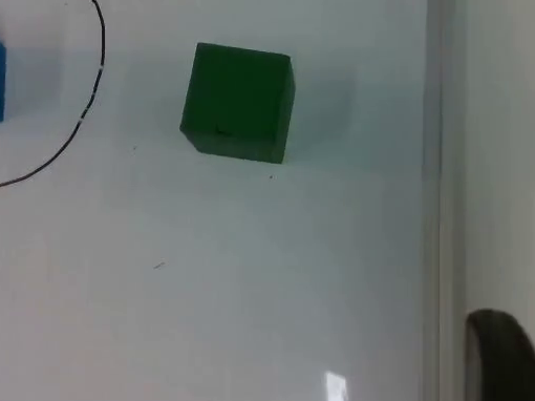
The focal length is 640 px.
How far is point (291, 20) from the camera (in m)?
0.39
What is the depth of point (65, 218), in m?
0.36
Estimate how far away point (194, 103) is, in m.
0.32
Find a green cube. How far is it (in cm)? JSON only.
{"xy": [238, 106], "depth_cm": 32.3}
